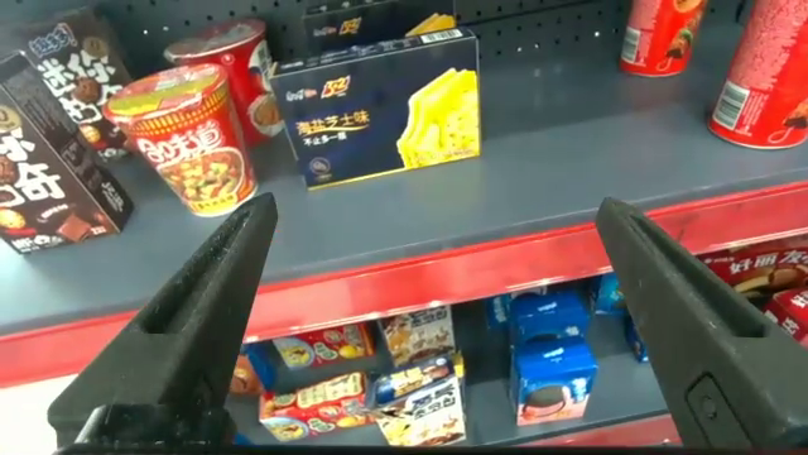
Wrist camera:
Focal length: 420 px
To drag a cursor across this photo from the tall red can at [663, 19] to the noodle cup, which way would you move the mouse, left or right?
left
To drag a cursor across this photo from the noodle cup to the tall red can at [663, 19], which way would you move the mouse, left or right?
right
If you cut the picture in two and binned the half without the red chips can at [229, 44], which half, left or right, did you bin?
right
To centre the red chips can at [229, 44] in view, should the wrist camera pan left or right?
left
